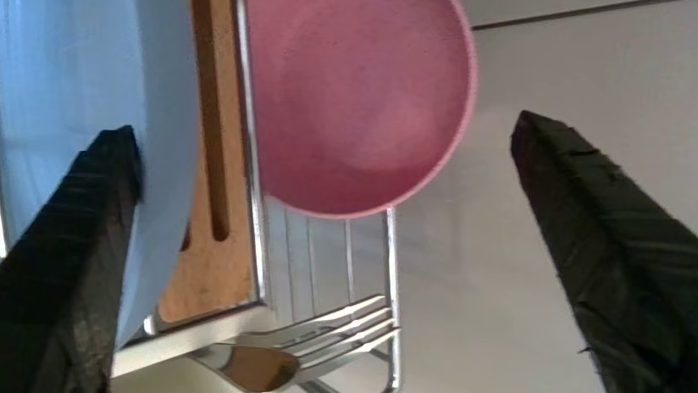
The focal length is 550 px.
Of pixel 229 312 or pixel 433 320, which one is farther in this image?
pixel 433 320

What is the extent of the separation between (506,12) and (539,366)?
0.706 ft

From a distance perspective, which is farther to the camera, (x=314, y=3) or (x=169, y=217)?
(x=314, y=3)

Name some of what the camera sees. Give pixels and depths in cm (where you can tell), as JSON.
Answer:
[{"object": "brown slotted strip", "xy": [208, 107]}, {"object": "pink bowl", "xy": [357, 72], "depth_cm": 27.4}, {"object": "blue plate", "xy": [69, 63]}, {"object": "fork", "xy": [332, 329]}, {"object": "spoon", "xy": [256, 368]}]

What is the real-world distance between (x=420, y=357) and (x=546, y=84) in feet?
0.750

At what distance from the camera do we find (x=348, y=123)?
11.10 inches

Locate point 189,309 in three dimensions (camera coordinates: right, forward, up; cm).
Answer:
(-6.6, 22.4, -4.7)

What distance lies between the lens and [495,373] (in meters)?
0.389

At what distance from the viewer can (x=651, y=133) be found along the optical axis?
28.4cm

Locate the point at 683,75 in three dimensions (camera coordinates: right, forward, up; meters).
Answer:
(0.151, 0.268, 0.056)

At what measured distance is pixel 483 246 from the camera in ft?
1.226

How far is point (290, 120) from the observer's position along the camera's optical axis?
28.8 centimetres

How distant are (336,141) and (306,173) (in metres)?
0.023

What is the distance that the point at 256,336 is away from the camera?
0.248 meters

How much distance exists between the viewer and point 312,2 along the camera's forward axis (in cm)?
26.6

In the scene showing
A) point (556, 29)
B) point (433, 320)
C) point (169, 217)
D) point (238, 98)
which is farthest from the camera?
point (433, 320)

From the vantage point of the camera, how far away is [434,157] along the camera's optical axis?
0.826 feet

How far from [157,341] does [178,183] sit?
115 millimetres
